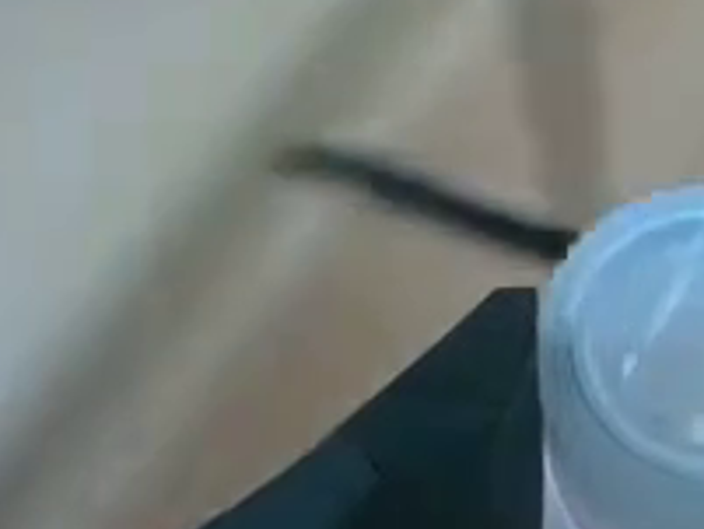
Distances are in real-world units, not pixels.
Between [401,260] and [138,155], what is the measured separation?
16.1cm

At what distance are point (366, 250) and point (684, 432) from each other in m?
0.242

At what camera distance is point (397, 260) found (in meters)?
0.329

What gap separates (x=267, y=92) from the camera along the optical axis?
0.575 feet

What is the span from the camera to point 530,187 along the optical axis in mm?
330

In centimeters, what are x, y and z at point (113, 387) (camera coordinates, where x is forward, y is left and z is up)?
(16.1, 3.0, -1.5)

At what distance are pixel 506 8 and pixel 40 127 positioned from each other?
8.73 inches

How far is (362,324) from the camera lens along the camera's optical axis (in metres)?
0.320

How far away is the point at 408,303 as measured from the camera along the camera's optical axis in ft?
1.050

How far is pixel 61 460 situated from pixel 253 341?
0.169 meters

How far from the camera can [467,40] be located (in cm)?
36.7

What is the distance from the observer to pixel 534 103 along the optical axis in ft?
1.136

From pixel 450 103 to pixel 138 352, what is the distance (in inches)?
8.26

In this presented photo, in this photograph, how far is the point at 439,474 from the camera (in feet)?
0.233

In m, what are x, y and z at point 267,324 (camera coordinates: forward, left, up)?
(0.328, 0.021, -0.016)

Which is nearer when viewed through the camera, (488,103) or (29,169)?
(29,169)

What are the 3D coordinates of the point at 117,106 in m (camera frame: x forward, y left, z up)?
(0.181, 0.034, 0.024)

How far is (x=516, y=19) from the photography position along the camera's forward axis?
0.367 meters
